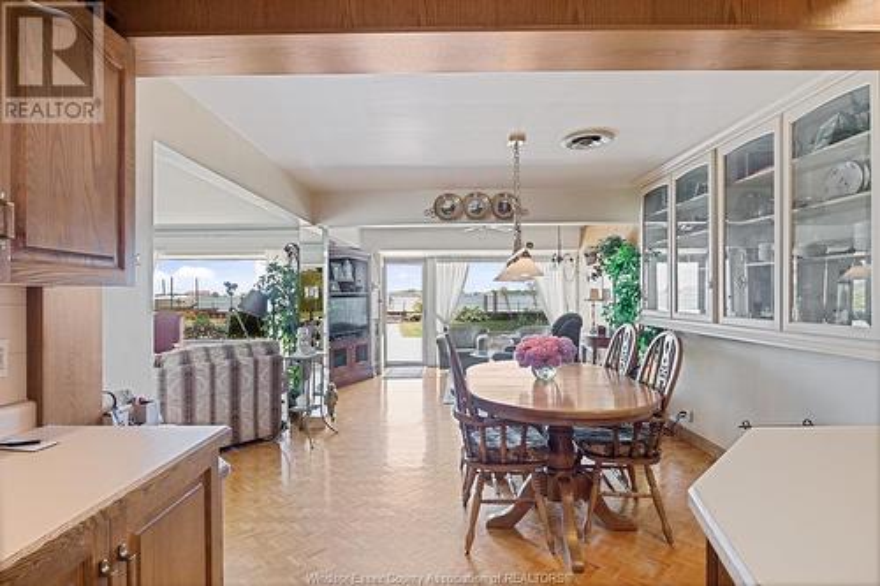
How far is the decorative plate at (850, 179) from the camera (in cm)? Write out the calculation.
Endpoints: (825, 179), (870, 179)
Physical span ≈ 22.6 cm
Span in pixels = 870 - 825 = 45 px
Focal length ≈ 570 px
Distance from the camera = focal length · physical span / span in pixels = 570 · 22.6 / 45 = 286.3 cm
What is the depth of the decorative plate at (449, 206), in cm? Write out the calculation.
Endpoints: (431, 206), (463, 206)
Physical span ≈ 32.6 cm
Span in pixels = 463 - 431 = 32 px
Distance from the camera = focal length · physical span / span in pixels = 570 · 32.6 / 32 = 580.7 cm
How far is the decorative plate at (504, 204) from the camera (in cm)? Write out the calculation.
Endpoints: (502, 192), (502, 220)
Physical span ≈ 28.8 cm
Span in pixels = 220 - 192 = 28 px
Distance from the camera = focal length · physical span / span in pixels = 570 · 28.8 / 28 = 586.3 cm
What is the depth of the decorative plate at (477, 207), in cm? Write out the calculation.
Endpoints: (463, 205), (491, 205)
Physical span ≈ 28.8 cm
Span in pixels = 491 - 463 = 28 px
Distance from the camera = focal length · physical span / span in pixels = 570 · 28.8 / 28 = 586.3 cm
